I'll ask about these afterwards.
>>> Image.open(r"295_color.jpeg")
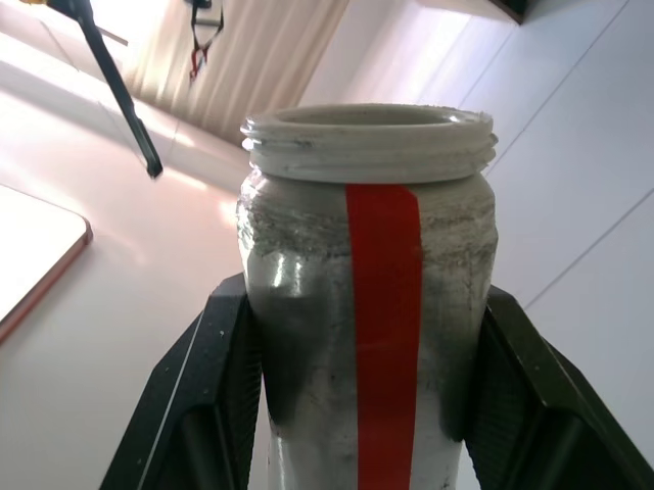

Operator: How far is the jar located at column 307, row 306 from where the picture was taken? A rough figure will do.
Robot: Approximately 65 millimetres
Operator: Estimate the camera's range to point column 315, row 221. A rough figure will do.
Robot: Approximately 63 millimetres
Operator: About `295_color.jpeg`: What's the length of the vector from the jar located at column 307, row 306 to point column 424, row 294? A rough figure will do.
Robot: Approximately 19 millimetres
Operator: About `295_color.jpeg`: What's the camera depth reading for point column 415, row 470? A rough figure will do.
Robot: Approximately 75 millimetres
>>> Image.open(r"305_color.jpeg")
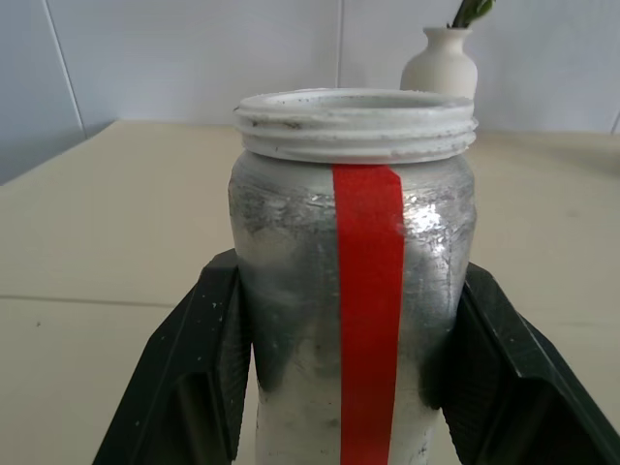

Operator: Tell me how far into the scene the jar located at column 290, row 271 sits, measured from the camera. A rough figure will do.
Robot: Approximately 63 millimetres
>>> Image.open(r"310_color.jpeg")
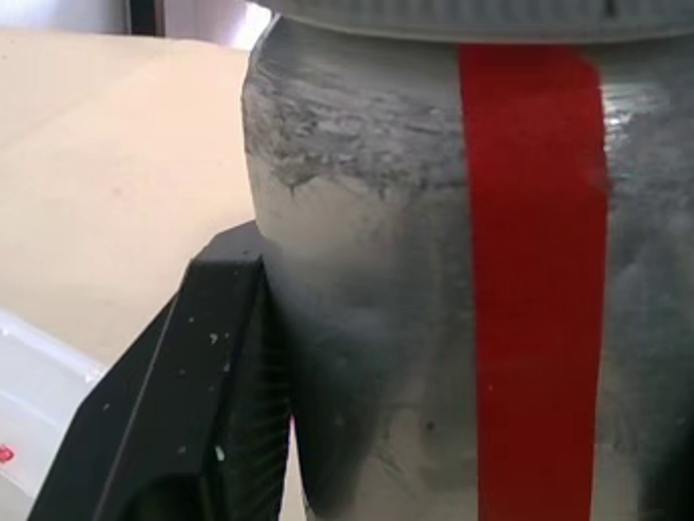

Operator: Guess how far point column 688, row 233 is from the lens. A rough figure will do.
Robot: Approximately 61 millimetres
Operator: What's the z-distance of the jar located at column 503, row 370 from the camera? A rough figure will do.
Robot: Approximately 65 millimetres
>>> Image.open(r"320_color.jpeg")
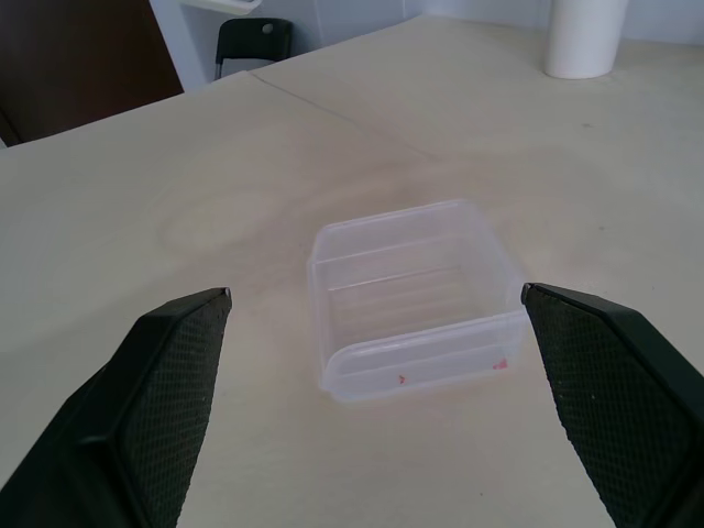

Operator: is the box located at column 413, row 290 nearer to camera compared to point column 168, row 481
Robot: No
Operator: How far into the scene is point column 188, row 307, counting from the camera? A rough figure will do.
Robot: Approximately 81 millimetres
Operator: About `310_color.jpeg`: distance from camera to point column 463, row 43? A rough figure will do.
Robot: Approximately 58 millimetres
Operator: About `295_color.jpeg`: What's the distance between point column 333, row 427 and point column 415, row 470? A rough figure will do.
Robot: Approximately 19 millimetres
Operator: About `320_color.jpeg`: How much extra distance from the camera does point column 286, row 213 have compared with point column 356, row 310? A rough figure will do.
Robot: Approximately 117 millimetres
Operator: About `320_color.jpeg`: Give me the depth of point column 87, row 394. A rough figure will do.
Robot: Approximately 60 millimetres
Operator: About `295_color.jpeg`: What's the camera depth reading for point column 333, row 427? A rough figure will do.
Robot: Approximately 71 millimetres
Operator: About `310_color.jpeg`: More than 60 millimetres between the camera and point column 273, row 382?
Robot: Yes
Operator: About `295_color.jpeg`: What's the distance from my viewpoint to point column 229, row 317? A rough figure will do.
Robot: Approximately 72 millimetres
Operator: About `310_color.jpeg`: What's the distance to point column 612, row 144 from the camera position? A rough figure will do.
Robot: Approximately 57 millimetres
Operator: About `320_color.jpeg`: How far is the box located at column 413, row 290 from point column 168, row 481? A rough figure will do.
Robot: Approximately 232 millimetres
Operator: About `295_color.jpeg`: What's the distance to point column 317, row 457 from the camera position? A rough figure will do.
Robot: Approximately 74 millimetres
